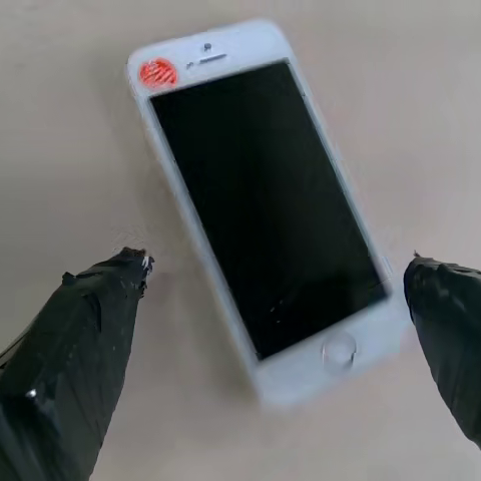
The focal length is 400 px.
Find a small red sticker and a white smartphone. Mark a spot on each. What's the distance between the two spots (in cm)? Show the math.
Small red sticker: at (157, 72), depth ≈ 11.8 cm
White smartphone: at (307, 315), depth ≈ 11.1 cm
Gap across the image ≈ 8.3 cm
Depth gap = 11.8 − 11.1 = 0.7 cm
Distance = √(gap across the image² + depth gap²) = √(8.3² + 0.7²) = 8.3 cm
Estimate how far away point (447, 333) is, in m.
0.08
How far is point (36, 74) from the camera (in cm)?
11.6
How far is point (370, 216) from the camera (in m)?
0.12
